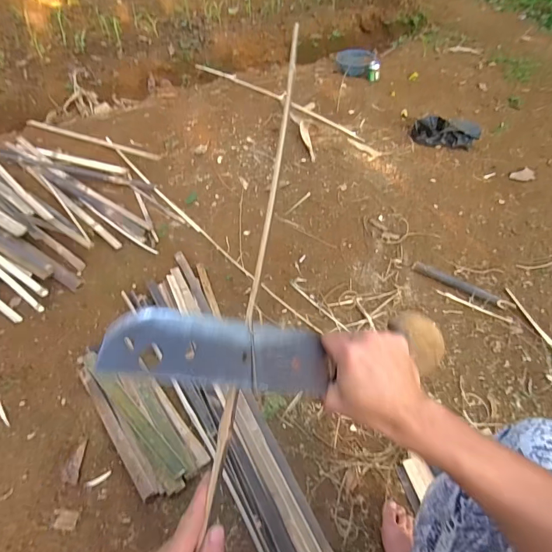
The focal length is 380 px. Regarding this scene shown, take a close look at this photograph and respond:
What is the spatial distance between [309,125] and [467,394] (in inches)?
55.43

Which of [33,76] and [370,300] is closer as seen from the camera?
[370,300]

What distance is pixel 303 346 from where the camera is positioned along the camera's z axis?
399 mm

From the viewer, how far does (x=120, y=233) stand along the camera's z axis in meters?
1.36

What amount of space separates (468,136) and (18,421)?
2015mm

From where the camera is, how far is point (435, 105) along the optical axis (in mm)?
2110

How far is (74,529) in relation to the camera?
30.26 inches

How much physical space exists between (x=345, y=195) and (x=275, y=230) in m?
0.37

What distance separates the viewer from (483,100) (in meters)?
2.16

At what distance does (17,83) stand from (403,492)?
2771 mm

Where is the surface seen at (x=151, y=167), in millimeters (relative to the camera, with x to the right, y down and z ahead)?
(-534, -466, 1644)

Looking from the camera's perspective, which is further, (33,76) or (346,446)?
(33,76)

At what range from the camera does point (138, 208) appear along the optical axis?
1476 mm

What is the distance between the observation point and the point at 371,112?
2.03 m

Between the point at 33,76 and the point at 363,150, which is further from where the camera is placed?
the point at 33,76

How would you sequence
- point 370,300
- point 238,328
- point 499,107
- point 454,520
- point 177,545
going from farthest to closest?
1. point 499,107
2. point 370,300
3. point 454,520
4. point 238,328
5. point 177,545

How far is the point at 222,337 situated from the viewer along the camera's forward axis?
1.219ft

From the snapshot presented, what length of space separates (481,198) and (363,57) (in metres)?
1.43

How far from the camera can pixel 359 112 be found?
2020mm

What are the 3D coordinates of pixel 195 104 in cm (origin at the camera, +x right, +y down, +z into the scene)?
(-42.0, -89.7, 200.9)

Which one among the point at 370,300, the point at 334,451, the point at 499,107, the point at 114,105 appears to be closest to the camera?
the point at 334,451

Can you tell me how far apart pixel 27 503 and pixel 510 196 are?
73.74 inches

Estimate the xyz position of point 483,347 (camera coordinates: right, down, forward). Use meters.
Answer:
(0.601, 0.207, 1.111)
